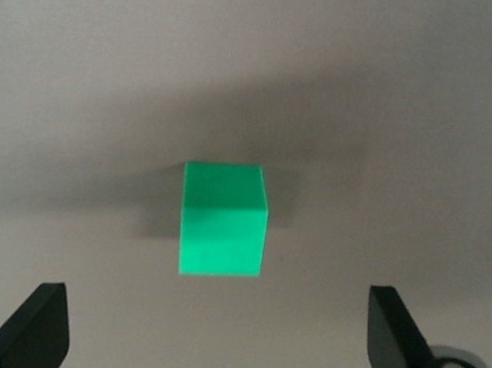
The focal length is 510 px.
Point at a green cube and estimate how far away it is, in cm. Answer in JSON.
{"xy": [224, 197], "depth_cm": 18.4}
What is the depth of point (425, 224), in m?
0.222
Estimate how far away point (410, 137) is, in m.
0.202
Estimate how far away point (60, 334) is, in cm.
14.5
